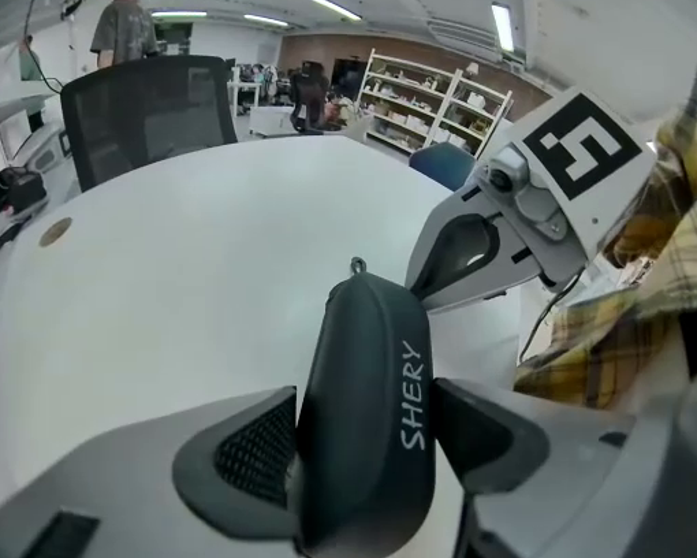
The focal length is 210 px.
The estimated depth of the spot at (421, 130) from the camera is 135.3 in.
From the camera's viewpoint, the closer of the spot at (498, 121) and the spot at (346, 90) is the spot at (498, 121).
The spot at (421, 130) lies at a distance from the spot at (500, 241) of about 181.2 in.
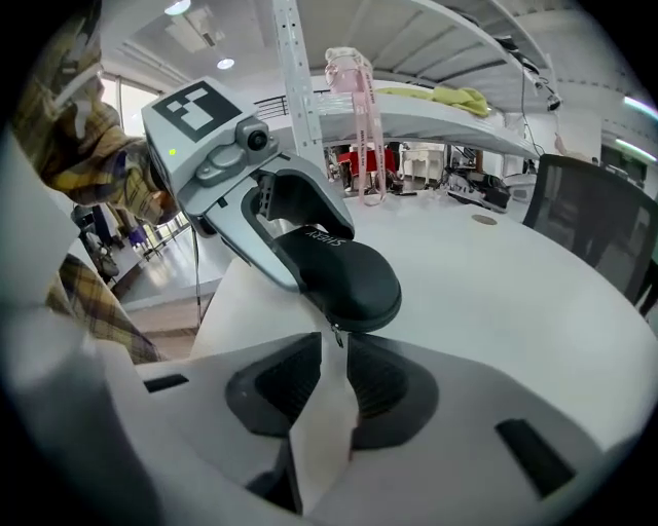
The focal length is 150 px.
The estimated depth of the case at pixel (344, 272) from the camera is 4.4 in.
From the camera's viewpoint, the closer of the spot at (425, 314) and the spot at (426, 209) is the spot at (425, 314).
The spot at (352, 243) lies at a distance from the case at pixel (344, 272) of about 1.3 in.
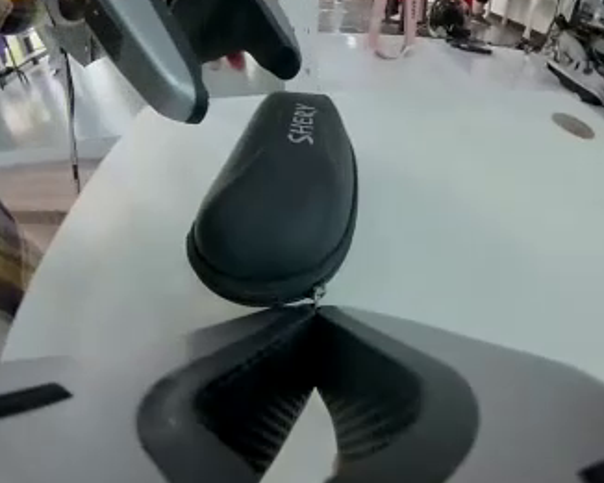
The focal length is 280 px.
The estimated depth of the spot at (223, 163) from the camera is 8.6 in.
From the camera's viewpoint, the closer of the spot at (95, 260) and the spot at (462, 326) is the spot at (462, 326).
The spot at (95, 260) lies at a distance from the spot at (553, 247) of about 12.0 in.
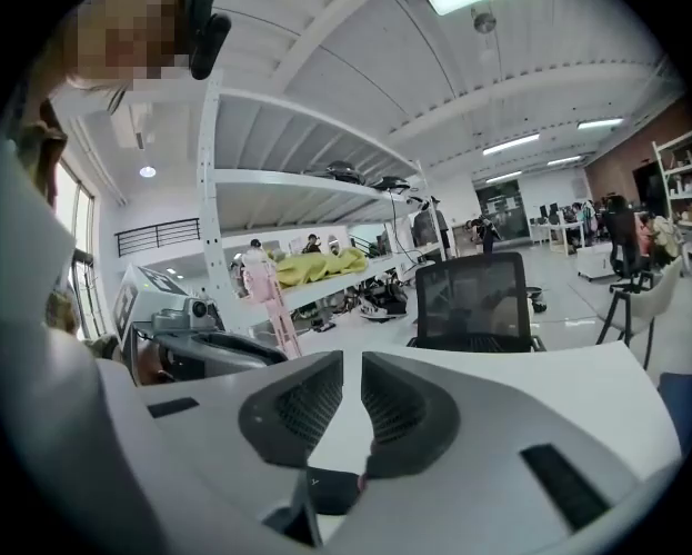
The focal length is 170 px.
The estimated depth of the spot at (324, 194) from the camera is 31.1 in.
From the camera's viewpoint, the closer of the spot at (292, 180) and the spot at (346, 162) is the spot at (292, 180).
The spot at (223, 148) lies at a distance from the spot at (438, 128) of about 122.2 in.
